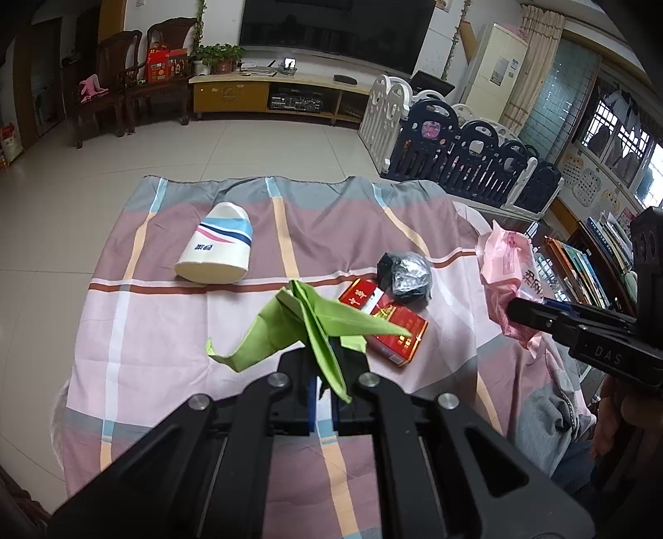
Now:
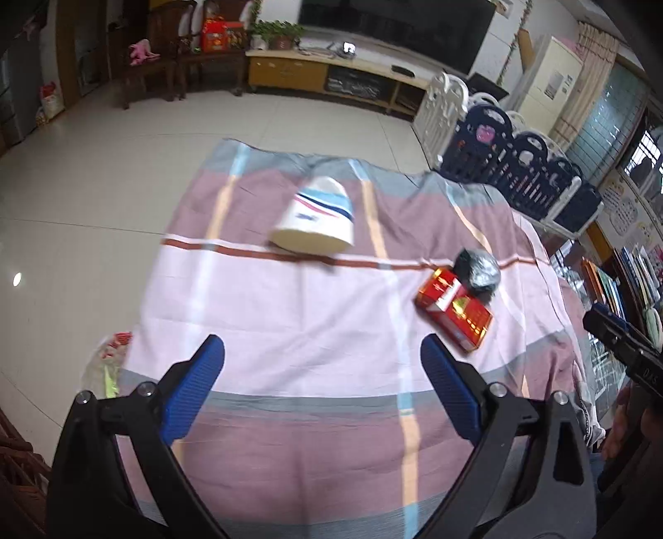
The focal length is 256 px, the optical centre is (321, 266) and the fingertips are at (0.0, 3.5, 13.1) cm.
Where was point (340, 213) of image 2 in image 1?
[236, 238]
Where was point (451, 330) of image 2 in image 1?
[376, 345]
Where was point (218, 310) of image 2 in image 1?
[131, 348]
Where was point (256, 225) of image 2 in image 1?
[166, 261]
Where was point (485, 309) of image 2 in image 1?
[417, 316]
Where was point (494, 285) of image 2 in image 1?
[424, 287]
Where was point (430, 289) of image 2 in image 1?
[346, 303]
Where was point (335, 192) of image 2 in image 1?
[233, 216]
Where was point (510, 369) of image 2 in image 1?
[458, 377]
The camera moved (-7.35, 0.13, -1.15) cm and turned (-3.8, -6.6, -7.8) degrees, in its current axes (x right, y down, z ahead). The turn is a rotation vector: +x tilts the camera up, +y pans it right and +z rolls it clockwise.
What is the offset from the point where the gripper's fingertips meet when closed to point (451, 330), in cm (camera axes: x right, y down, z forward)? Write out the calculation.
In image 1: (376, 345)
Lens distortion: too large to triangulate
Depth ≈ 25.1 cm
Right of the camera ≈ 14.5 cm
Down from the camera ≈ 7.1 cm
From the fingertips = (right, down, depth) − fingertips = (14.5, 7.1, 25.1) − (0.0, 3.5, 13.1) = (14.5, 3.6, 12.0) cm
If I closed now, would that point be between the fingertips? no
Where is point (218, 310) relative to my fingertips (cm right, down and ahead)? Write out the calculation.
In image 1: (131, 348)
Lens distortion: too large to triangulate
Depth ≈ 22.9 cm
Right of the camera ≈ -9.9 cm
Down from the camera ≈ 4.2 cm
From the fingertips = (right, down, depth) − fingertips = (-9.9, 4.2, 22.9) − (0.0, 3.5, 13.1) = (-9.9, 0.7, 9.8) cm
If I closed now, would that point be between the fingertips? no
